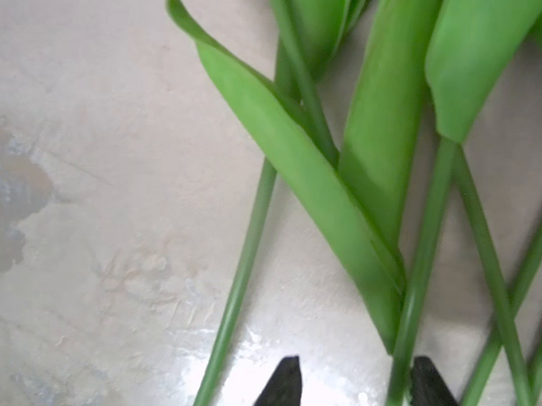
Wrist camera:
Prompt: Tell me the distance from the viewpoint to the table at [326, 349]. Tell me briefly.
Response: Somewhere near 12.7cm.

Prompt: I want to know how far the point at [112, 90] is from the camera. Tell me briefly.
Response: The point at [112, 90] sits about 14.8cm away.

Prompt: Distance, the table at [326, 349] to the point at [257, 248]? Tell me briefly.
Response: About 4.2cm.

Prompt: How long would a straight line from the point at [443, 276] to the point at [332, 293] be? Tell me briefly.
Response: The distance is about 3.9cm.

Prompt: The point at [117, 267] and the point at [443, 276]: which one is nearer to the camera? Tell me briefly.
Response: The point at [443, 276] is nearer.

